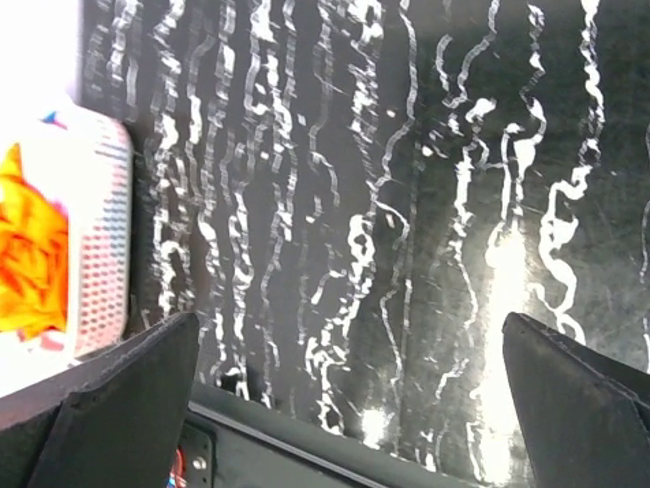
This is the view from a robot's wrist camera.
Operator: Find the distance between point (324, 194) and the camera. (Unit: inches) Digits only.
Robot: 19.6
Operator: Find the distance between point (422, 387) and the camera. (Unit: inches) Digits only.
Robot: 17.0
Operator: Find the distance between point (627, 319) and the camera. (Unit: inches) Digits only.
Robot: 13.0
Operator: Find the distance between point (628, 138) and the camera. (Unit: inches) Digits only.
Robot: 12.9
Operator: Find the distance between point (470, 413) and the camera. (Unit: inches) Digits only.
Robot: 15.9
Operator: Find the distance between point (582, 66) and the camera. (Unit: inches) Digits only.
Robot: 13.6
